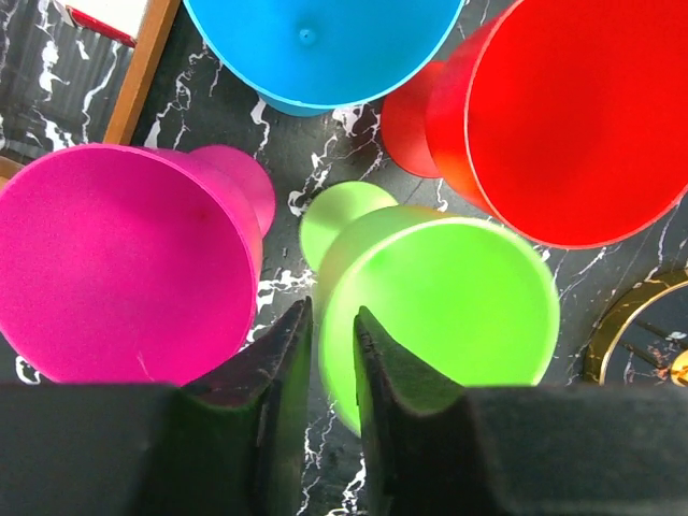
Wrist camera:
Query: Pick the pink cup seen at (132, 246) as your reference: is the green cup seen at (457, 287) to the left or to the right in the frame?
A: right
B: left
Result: A
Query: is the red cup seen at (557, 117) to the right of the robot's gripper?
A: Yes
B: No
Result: A
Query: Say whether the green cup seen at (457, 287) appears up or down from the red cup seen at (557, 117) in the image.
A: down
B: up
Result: A
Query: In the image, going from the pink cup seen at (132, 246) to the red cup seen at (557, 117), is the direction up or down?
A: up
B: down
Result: A
